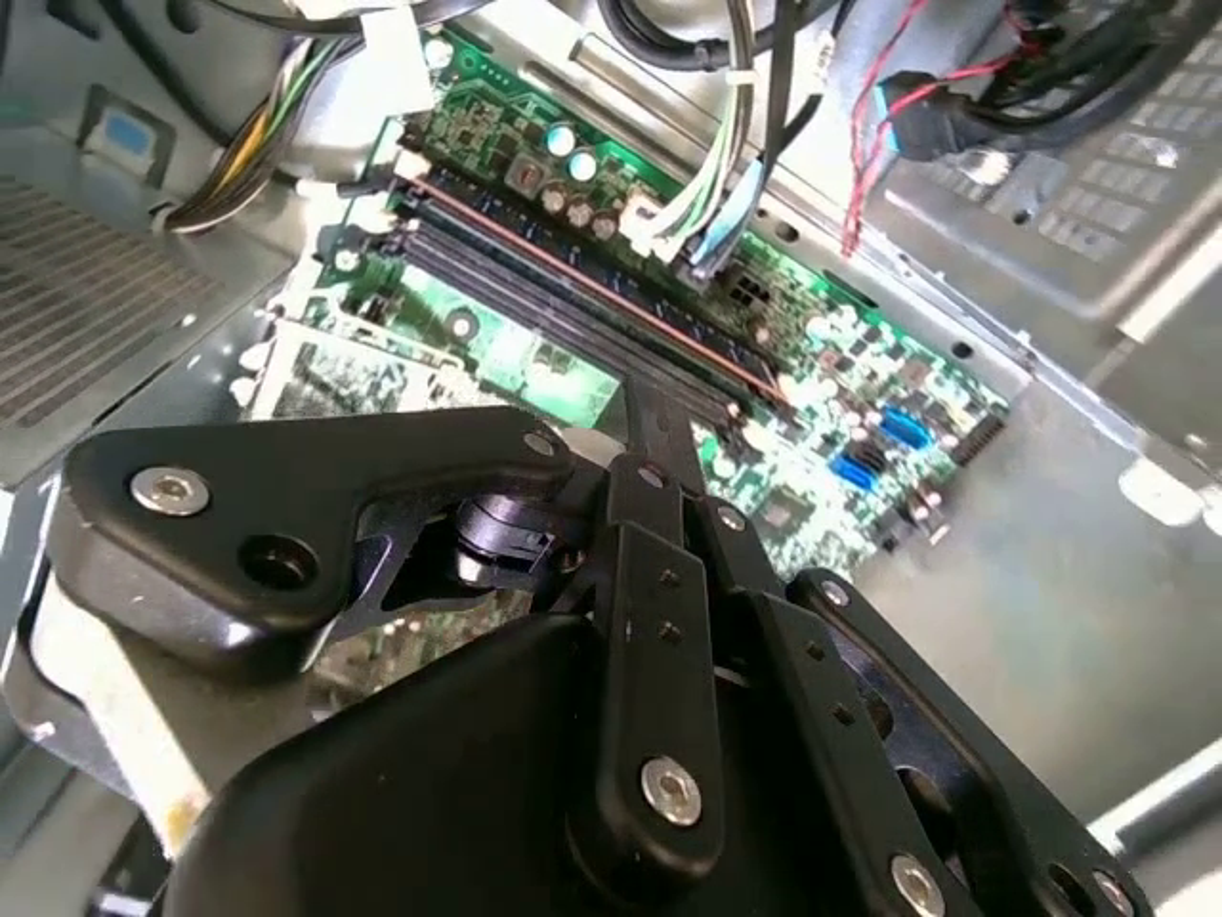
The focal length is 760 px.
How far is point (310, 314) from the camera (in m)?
0.247
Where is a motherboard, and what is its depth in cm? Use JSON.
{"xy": [833, 428], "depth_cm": 29.2}
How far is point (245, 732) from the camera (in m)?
0.063
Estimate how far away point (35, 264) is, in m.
0.186
